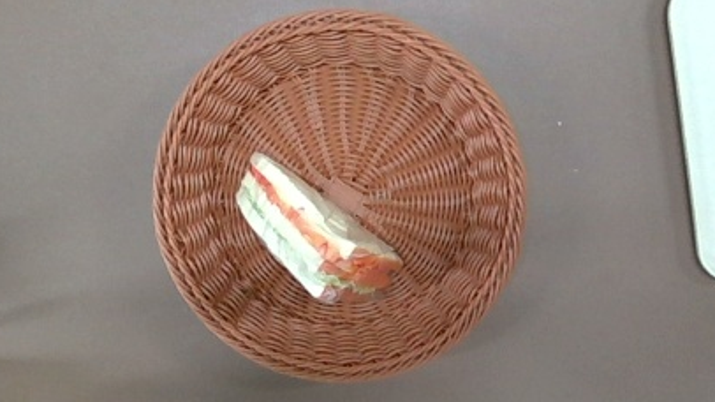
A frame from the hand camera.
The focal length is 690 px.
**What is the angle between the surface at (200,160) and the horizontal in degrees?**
52

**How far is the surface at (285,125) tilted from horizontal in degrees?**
1

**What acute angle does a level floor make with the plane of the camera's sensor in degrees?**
7

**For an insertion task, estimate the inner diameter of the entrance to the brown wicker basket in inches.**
10.8

